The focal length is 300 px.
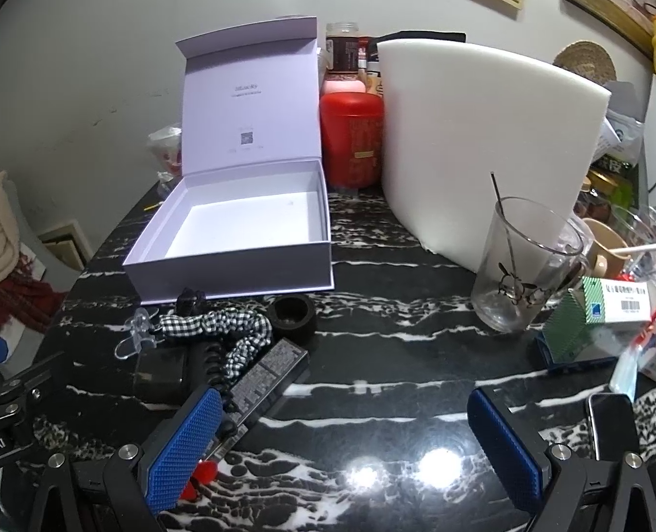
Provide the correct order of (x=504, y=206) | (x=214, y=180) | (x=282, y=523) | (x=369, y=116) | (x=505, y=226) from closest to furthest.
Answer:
(x=282, y=523), (x=505, y=226), (x=504, y=206), (x=369, y=116), (x=214, y=180)

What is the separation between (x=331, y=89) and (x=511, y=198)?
373mm

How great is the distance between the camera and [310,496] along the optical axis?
15.6 cm

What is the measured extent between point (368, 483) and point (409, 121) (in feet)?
1.21

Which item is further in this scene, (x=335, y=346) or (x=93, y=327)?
(x=93, y=327)

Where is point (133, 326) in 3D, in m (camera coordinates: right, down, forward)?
(-0.195, 0.054, 0.248)

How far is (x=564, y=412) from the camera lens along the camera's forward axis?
17.8 cm

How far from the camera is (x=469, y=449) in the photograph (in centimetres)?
17.2

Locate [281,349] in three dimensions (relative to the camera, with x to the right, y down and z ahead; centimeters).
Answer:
(-3.8, 6.6, 23.0)

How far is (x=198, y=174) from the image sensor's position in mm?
432

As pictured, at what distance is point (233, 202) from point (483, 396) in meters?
0.45

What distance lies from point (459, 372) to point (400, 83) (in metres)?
0.33

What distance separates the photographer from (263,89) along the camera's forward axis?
1.339 feet

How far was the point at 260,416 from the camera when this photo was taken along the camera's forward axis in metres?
0.20

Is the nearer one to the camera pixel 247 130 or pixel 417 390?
pixel 417 390

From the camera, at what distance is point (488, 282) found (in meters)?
0.24

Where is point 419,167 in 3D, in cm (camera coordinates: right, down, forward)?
(10.7, -12.0, 33.3)

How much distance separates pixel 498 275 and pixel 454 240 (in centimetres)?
10.5

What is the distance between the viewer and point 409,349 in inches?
9.68

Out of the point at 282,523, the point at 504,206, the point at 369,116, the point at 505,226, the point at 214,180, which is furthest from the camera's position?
the point at 214,180

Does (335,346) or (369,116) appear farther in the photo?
(369,116)

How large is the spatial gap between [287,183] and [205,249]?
16.9 centimetres

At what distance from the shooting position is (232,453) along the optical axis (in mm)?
179
